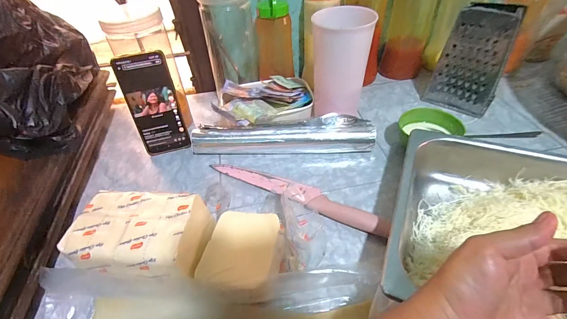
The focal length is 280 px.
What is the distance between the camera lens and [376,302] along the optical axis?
276 millimetres

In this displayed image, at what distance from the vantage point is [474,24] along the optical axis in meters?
0.478

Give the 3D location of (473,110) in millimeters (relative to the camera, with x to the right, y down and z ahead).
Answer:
(343, -88, 535)

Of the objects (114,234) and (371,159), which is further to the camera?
(371,159)

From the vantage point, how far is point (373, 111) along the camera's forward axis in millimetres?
578

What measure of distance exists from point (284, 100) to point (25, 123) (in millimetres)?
370

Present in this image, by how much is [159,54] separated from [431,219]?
0.450 m

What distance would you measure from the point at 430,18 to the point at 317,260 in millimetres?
546

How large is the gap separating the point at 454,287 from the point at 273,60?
489 mm

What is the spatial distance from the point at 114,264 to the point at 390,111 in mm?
520

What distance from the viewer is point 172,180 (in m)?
0.457

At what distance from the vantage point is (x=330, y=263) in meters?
0.345

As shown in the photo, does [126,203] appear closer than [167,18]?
Yes

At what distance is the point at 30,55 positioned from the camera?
421 millimetres

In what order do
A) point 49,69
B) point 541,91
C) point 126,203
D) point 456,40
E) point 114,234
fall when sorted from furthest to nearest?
point 541,91
point 456,40
point 49,69
point 126,203
point 114,234

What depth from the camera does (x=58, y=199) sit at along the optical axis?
37.9 cm

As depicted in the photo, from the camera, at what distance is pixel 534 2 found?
53.2 cm

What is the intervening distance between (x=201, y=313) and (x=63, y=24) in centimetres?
53.8

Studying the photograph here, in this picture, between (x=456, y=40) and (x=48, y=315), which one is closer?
(x=48, y=315)

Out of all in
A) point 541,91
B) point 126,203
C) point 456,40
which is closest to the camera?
point 126,203

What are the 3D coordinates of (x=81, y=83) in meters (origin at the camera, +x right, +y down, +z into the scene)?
(-0.332, -0.124, 0.453)

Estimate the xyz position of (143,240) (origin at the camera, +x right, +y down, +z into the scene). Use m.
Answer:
(-0.147, 0.085, 0.291)

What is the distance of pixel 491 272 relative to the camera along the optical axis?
0.201 meters
